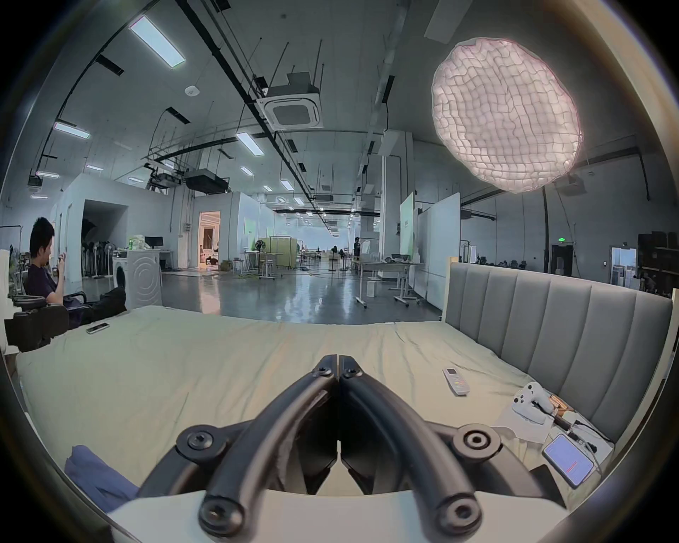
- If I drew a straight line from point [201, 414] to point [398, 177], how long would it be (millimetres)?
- 6655 mm.
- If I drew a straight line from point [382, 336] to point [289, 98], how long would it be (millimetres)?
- 3437 mm.
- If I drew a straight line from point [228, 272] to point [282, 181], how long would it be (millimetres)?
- 3829 mm.
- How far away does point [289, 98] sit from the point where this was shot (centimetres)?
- 228.3 cm.
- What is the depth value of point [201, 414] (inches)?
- 12.6 in.
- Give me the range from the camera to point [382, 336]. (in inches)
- 35.2 in.
